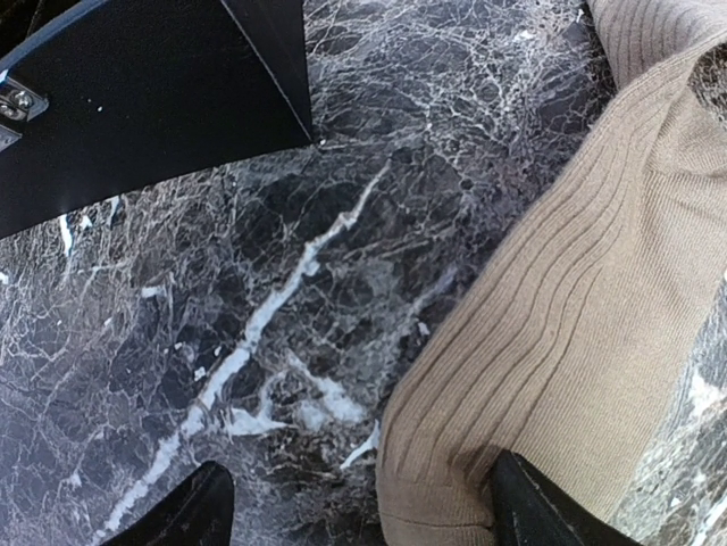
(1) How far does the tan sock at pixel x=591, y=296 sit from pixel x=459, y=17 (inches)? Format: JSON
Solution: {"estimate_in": 4.0}
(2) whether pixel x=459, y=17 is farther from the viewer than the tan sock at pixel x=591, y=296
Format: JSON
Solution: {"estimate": true}
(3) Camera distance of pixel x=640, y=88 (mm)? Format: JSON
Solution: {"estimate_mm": 90}
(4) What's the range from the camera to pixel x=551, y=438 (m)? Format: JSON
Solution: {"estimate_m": 0.089}
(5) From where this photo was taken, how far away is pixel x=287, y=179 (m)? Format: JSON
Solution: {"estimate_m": 0.117}
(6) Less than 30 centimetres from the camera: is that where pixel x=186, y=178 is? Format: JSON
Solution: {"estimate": true}
